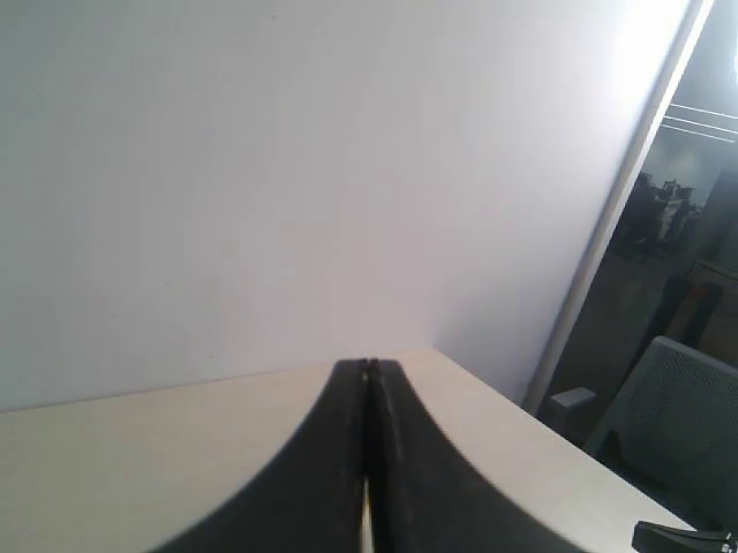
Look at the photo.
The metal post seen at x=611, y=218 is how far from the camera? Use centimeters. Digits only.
123.1
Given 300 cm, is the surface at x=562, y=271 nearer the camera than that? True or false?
True
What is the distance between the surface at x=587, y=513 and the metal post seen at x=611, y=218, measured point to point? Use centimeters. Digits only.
66.4
